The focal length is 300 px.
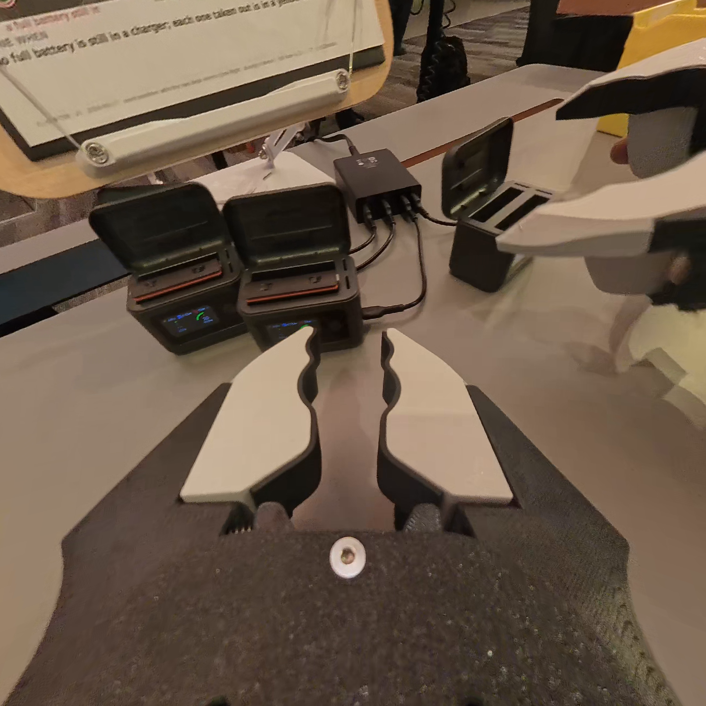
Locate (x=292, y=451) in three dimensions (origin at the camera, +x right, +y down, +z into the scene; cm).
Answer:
(-1.4, 2.4, 7.1)

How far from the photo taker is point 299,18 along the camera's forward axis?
228mm

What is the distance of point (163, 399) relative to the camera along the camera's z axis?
0.667 feet

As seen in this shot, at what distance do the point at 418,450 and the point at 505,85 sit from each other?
0.718 m

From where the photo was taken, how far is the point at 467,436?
7.6cm

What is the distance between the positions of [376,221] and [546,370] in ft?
0.705

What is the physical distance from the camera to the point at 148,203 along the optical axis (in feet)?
0.629

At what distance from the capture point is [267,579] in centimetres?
4.6

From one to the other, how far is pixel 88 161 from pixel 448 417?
265 millimetres

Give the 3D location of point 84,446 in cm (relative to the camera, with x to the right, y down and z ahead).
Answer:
(-17.0, 6.0, 18.8)

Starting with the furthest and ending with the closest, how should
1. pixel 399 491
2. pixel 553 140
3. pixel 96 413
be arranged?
pixel 553 140 > pixel 96 413 > pixel 399 491

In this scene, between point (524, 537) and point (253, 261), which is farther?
point (253, 261)

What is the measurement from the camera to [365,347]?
0.215m

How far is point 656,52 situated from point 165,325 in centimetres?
53.8

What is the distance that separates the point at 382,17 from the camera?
10.15 inches

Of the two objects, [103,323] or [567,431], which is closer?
[567,431]

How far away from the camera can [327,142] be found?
0.444 meters

